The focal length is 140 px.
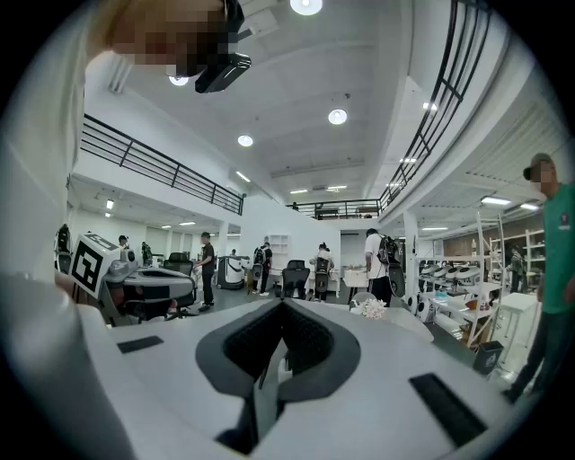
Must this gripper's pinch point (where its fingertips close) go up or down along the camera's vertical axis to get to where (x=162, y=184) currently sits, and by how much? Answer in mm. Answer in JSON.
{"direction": "up", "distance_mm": 1333}

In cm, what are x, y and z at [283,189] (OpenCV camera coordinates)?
(0.9, -307.8, 936.3)

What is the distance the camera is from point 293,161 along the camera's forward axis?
21.920 ft

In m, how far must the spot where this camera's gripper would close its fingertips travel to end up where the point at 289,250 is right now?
4.637

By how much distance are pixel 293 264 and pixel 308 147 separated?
18.562 ft

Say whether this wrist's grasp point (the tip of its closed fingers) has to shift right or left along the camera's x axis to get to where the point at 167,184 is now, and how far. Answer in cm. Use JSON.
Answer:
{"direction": "left", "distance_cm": 324.8}

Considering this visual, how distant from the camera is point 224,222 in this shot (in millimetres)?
4918

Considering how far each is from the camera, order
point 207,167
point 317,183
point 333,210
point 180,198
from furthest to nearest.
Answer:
point 317,183 → point 333,210 → point 207,167 → point 180,198

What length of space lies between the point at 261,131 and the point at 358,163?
513.4 centimetres

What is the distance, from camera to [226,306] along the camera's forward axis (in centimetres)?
276.0

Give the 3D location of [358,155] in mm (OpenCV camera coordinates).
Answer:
(3757, -3815, 5729)

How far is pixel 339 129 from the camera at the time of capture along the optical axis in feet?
14.591

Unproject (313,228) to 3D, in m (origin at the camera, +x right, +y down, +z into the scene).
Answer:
(1.017, -0.132, 4.575)

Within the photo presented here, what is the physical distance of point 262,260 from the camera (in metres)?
3.809

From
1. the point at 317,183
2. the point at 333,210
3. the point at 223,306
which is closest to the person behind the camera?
the point at 223,306

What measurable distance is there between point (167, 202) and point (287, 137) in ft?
16.762

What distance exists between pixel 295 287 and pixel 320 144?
19.684 ft

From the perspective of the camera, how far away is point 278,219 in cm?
497.5

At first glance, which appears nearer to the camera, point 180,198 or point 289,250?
point 180,198

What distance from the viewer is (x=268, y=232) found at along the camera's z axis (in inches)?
200.07

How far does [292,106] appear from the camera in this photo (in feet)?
11.996

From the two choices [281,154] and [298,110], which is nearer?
[298,110]

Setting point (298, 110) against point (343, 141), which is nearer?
point (298, 110)

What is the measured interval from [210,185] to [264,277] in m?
3.837

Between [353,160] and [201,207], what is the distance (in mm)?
7236

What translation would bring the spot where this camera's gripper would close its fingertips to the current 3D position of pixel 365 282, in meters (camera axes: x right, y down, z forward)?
(1.411, 0.805, 1.946)

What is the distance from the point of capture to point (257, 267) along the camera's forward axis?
12.175ft
